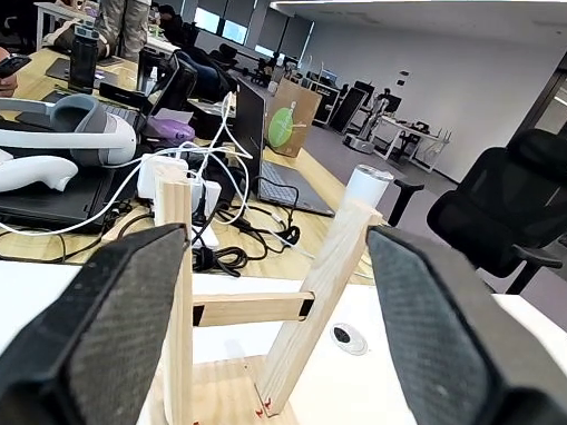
Query: Where along the depth axis is the green-marked board at 282,127, counting from the camera (cm)? Answer in JSON.
Result: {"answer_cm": 135.6}
Query: Tell me the distance between the camera and the spot at pixel 279,162. Measure in cm. Answer in JSON.
Result: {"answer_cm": 125.9}
Query: What's the distance to the spot at pixel 185,406 from the camera position (cm)? Answer in JSON.
Result: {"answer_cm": 25.9}
Query: What's the z-distance of the spot at pixel 264,388 from the camera (cm)? Answer in JSON.
Result: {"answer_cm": 32.2}
Query: Checking: how far is the spot at pixel 241,272 from my camera right now (cm)? Answer in JSON.
Result: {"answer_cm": 56.1}
Query: Distance of the spot at pixel 287,359 from the lens (cm)? Answer in JSON.
Result: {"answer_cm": 30.1}
Query: Need to know the nearer one: the spot at pixel 284,330 or the spot at pixel 522,251. Answer in JSON.
Result: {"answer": "spot at pixel 284,330"}
